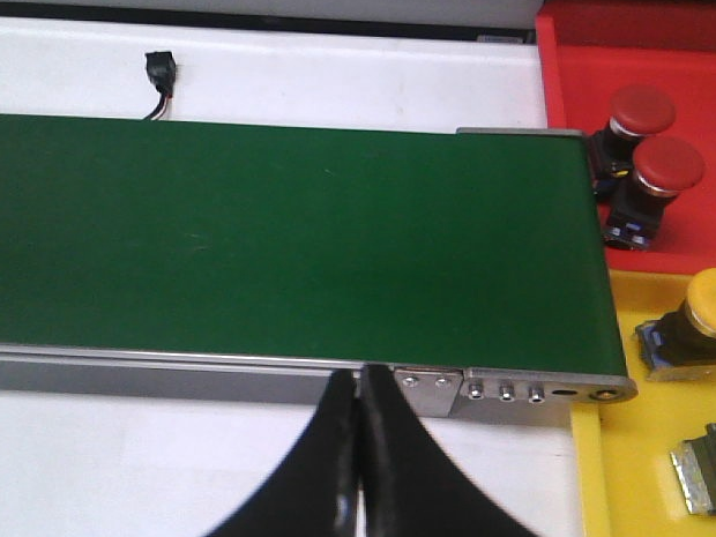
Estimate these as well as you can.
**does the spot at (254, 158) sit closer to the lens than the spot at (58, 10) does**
Yes

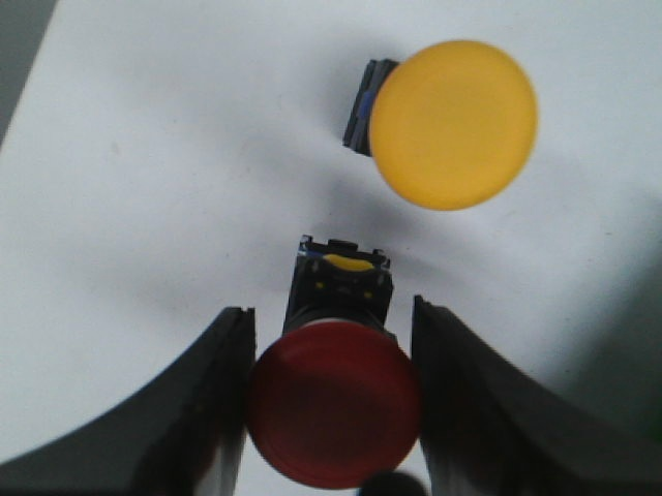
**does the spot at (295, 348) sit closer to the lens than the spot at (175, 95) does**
Yes

